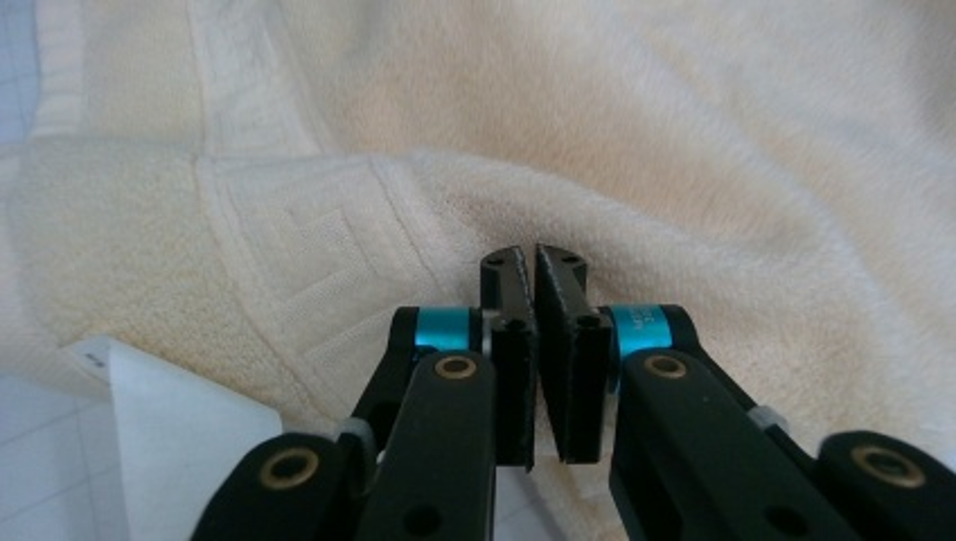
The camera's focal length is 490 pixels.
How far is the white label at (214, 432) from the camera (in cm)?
12.0
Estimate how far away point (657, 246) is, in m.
0.154
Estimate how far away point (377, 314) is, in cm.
14.1
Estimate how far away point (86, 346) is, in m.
0.125
